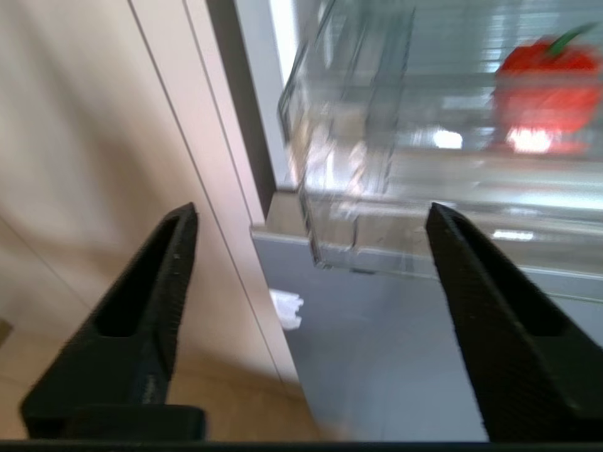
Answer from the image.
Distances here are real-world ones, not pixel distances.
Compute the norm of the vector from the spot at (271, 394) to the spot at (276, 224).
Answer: 809mm
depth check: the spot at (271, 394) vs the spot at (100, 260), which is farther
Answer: the spot at (271, 394)
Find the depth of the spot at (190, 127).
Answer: 419mm
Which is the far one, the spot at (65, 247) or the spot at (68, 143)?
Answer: the spot at (65, 247)
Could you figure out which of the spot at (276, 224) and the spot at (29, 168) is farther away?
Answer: the spot at (29, 168)
